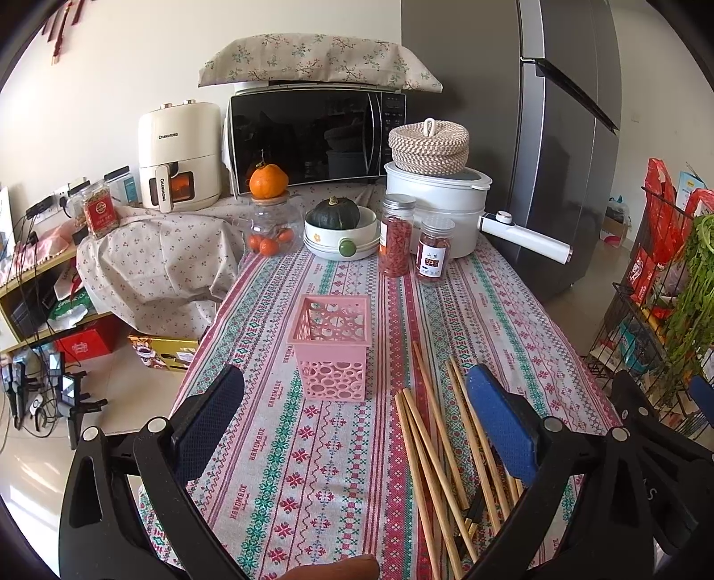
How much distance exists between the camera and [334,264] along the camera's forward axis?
561 mm

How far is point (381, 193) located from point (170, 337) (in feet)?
2.382

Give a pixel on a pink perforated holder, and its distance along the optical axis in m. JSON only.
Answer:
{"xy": [333, 346], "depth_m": 0.248}

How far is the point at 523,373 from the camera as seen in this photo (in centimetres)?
32.2

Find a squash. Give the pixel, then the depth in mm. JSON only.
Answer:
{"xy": [333, 213], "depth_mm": 534}

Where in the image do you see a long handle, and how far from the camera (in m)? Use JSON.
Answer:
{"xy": [529, 238], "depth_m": 0.467}

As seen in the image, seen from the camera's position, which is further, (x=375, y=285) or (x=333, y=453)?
(x=375, y=285)

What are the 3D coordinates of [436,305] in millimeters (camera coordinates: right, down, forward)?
(135, 24, 456)

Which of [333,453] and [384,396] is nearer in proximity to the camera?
[333,453]

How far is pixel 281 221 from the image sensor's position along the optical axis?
57.6 cm

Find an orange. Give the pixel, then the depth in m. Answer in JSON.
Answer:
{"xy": [268, 181], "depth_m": 0.499}

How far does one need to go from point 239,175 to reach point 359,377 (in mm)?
535

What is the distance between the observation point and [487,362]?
0.346m

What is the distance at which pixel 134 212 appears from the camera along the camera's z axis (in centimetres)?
54.1

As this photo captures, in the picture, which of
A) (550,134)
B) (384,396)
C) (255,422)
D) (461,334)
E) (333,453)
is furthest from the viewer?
(550,134)

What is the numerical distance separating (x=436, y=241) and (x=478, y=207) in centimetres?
15.6

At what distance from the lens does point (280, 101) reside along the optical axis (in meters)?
0.500

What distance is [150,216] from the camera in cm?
54.1

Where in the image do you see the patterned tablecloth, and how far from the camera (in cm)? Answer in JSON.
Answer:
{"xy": [286, 446], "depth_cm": 25.0}

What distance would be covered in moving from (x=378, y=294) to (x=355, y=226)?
0.527ft

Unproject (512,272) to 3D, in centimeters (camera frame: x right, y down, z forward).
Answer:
(34.4, -4.1, 54.0)

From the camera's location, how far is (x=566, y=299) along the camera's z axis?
982 millimetres
